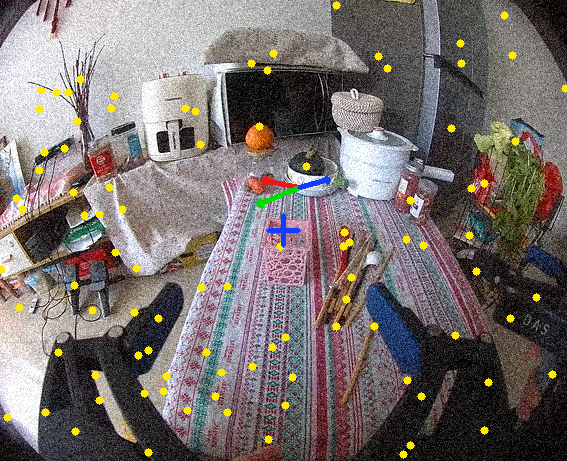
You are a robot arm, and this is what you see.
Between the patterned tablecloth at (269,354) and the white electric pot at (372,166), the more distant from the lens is the white electric pot.
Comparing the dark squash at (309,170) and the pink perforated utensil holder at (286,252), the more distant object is the dark squash.
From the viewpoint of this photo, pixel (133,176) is 60.1cm away.
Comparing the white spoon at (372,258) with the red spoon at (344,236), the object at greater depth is the red spoon.
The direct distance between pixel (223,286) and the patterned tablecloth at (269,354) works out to 15.7cm.
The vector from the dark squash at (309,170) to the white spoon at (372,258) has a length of 29.5cm.
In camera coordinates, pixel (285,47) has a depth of 50.8cm.
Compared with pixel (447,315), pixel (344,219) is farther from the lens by 25.5cm.
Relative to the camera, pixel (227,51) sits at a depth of 44.3cm.
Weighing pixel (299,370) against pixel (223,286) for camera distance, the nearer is pixel (299,370).
